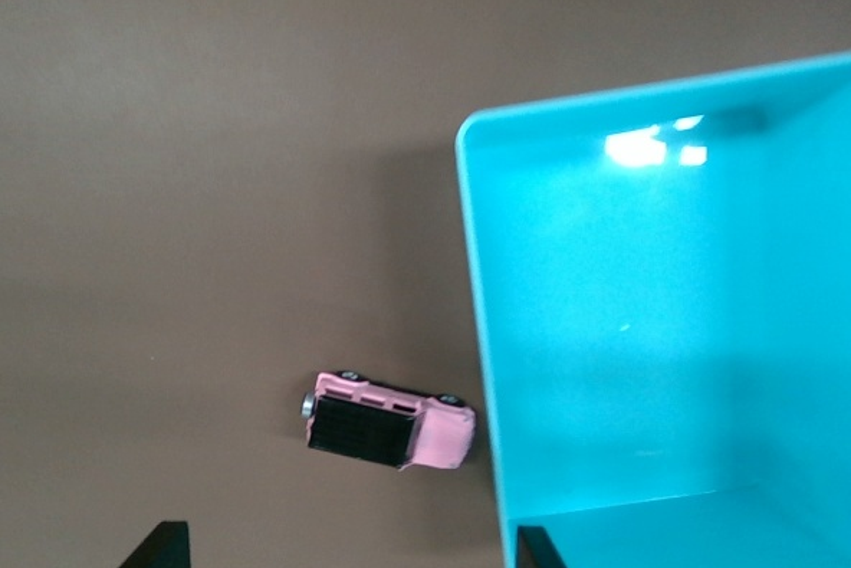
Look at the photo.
Hey, the gripper's getting a bit close to the glossy turquoise plastic box at pixel x=660, y=229 — which way should it scoot sideways to line up?
right

Which direction, right or left, gets the glossy turquoise plastic box at pixel x=660, y=229 over to the pink jeep toy?
left

